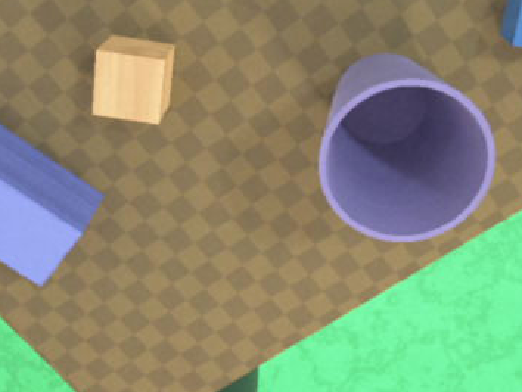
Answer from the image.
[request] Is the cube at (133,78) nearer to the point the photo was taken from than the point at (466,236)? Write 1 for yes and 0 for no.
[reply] 1
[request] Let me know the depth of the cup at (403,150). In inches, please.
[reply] 15.6 inches
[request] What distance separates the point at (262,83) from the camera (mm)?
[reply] 402 millimetres
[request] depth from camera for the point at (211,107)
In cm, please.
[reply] 40.8 centimetres
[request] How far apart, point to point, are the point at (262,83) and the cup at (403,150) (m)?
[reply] 0.083 metres
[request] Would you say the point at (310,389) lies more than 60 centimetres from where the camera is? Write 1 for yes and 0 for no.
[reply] 1
